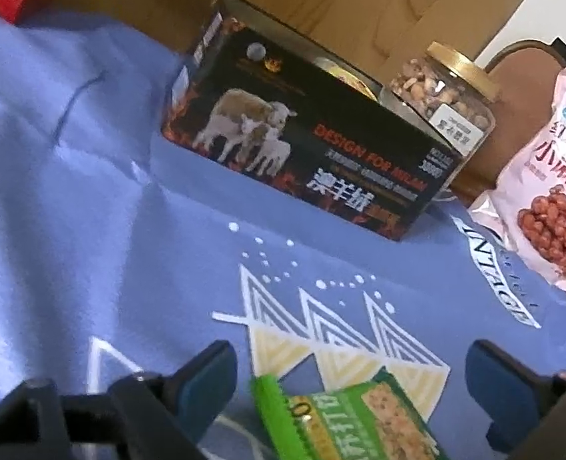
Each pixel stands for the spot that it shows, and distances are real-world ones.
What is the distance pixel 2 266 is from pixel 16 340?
0.095 feet

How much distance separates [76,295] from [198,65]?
17.0cm

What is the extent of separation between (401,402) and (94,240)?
0.14m

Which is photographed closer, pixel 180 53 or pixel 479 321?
pixel 479 321

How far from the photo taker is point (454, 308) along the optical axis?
33.9 cm

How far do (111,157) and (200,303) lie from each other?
89mm

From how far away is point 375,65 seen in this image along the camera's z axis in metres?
0.50

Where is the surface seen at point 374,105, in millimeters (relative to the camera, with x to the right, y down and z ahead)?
(58, -80, 308)

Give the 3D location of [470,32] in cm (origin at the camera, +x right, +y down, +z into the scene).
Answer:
(20.2, -22.1, 49.0)

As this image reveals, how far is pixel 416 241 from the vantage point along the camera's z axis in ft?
1.35

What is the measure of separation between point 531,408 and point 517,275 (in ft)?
1.38

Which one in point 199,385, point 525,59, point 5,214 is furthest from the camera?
point 525,59

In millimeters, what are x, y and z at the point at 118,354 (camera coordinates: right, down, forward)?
(-57, 41, 158)

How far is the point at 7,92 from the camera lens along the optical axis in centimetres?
22.0

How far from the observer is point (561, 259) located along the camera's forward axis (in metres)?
0.54

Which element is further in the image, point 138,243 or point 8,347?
point 138,243

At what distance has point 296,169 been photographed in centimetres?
32.6

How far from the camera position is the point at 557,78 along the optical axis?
1.694ft

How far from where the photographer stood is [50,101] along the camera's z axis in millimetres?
238

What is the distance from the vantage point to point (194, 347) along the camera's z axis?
0.18 metres

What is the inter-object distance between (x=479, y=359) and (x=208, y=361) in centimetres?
7.5

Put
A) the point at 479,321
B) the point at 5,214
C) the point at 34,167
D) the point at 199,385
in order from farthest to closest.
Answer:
the point at 479,321 → the point at 34,167 → the point at 5,214 → the point at 199,385

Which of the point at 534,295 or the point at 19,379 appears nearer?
the point at 19,379
